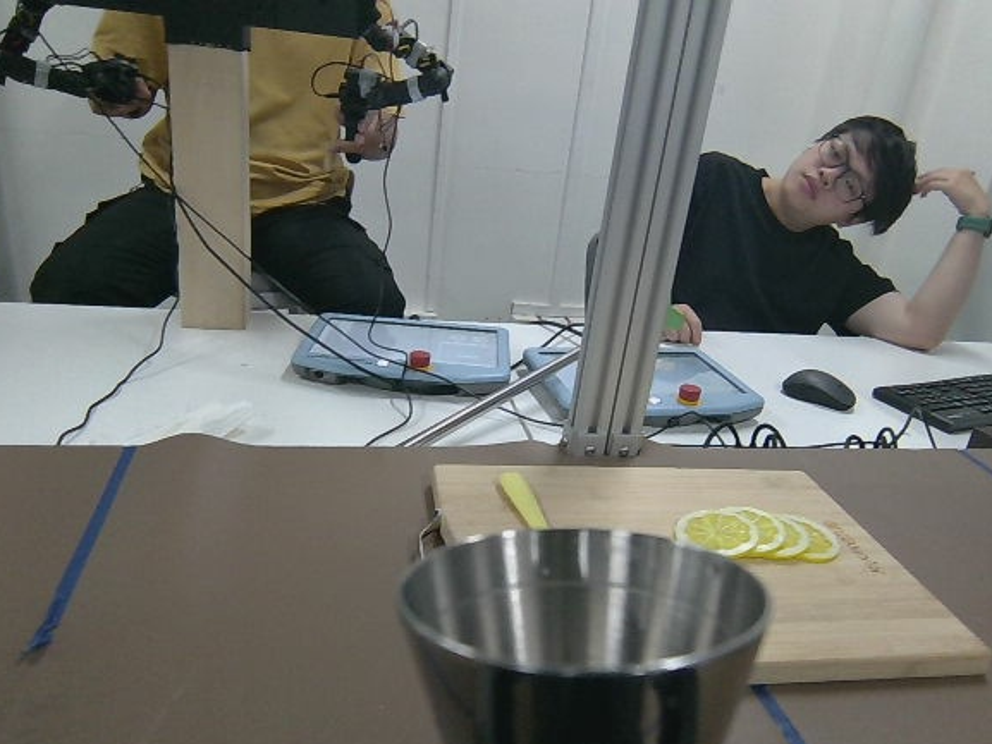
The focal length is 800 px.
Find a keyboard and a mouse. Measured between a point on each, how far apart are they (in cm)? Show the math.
Keyboard: pixel (955, 404), depth ~ 121.2 cm
Mouse: pixel (808, 385), depth ~ 119.9 cm
Offset across the image ~ 23.0 cm
Depth offset = 121.2 - 119.9 = 1.3 cm
Total distance = sqrt(offset across the image**2 + depth offset**2) = sqrt(23.0**2 + 1.3**2) = 23.0 cm
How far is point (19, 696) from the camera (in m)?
0.401
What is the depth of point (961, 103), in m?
2.231
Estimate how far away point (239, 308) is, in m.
1.207
